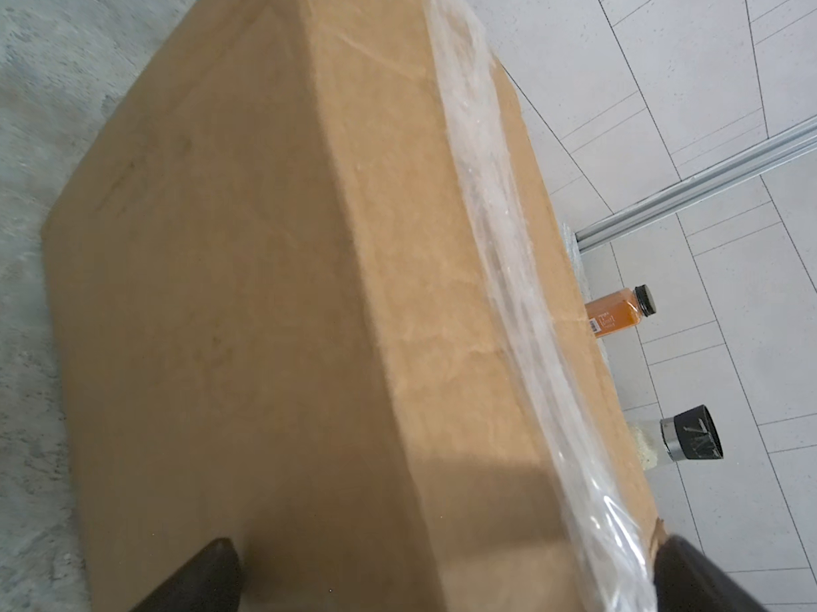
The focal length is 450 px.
So how far away from us is the cardboard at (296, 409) in this picture?
(1) 18.6 cm
(2) 8.6 cm
(3) 4.0 cm
(2) 8.6 cm
Tell me the horizontal and vertical moves to align the end effector with the cardboard.
(1) right 2.8 cm, down 3.2 cm
(2) right 2.8 cm, up 3.2 cm
(3) left 2.8 cm, down 3.2 cm
(4) left 2.8 cm, up 3.2 cm
(4) left 2.8 cm, up 3.2 cm
